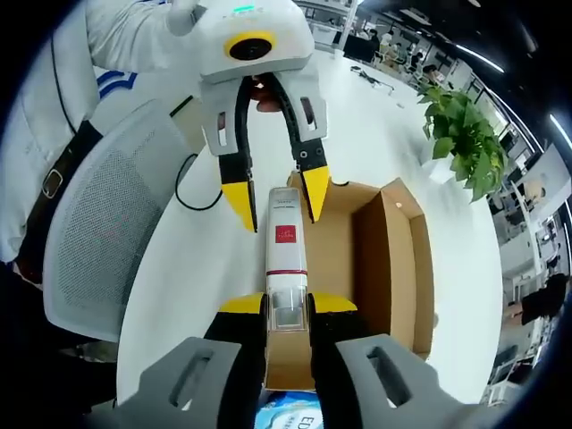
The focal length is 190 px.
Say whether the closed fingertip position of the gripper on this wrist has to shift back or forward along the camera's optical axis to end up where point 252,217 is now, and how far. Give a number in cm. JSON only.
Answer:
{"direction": "forward", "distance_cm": 2.4}

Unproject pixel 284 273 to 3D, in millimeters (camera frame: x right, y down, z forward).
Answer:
(-2, 42, 122)

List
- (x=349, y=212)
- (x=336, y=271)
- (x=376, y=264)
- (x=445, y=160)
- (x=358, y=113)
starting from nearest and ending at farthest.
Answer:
(x=376, y=264)
(x=336, y=271)
(x=349, y=212)
(x=445, y=160)
(x=358, y=113)

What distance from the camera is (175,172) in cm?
34.6

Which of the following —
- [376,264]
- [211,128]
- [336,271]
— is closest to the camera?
[211,128]

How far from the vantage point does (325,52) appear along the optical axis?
1.08 metres

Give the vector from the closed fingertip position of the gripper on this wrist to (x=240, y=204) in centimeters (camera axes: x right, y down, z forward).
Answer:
(-4.7, -6.1, 1.6)

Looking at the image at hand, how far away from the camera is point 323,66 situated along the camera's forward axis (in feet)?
2.66

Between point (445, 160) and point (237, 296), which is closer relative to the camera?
point (237, 296)

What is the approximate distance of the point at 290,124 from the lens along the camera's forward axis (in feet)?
0.43

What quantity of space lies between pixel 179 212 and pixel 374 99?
0.87 m

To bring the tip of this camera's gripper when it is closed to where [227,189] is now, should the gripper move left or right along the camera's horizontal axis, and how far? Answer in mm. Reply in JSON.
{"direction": "left", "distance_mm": 57}

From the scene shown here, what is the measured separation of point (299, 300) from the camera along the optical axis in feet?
0.37

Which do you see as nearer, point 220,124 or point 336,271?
point 220,124

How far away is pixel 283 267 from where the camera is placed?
0.409 feet

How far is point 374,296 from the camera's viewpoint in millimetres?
235

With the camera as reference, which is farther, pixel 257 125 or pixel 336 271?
pixel 257 125

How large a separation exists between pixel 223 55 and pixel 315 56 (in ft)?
4.19

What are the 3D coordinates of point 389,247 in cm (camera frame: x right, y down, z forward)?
(14.5, 5.1, 23.6)

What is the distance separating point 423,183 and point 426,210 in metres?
0.10

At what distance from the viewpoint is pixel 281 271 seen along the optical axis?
0.404 ft

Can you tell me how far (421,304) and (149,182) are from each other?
0.58 metres

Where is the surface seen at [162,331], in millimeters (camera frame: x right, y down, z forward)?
(-198, 191, 204)

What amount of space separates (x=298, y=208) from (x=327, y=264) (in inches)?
7.08

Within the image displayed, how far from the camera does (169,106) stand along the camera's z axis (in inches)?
56.68

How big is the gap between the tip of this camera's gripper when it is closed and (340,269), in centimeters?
19.3

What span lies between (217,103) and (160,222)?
0.27 metres
